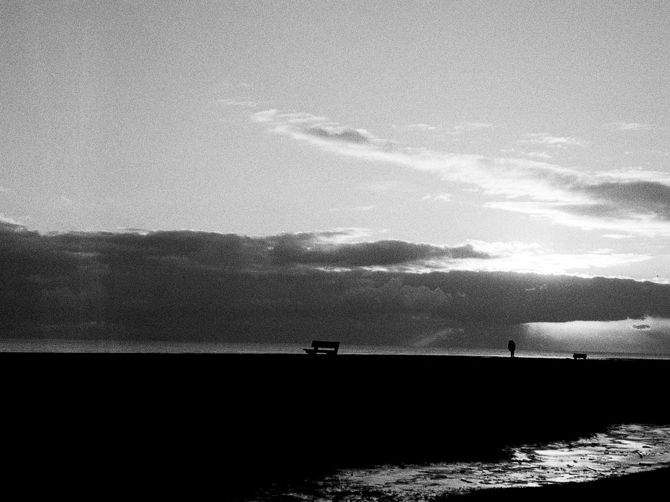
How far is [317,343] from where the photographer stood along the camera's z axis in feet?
137

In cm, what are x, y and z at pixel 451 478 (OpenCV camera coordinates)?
(208, 405, 1354)

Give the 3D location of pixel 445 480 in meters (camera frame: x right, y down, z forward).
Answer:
(1.94, 4.02, 13.30)

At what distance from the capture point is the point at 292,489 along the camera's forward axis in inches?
482

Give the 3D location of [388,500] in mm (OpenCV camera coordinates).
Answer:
(813, 3736, 11423)

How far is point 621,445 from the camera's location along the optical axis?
1874 cm

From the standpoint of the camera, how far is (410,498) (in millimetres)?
11558

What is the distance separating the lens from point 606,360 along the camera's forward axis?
56.5 m

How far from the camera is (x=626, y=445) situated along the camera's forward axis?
18611 millimetres

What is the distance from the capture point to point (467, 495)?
38.6 ft

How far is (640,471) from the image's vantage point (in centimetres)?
1427

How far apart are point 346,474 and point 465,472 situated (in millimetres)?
2293

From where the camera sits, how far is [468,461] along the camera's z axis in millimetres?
15558

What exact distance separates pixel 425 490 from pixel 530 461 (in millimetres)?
4358
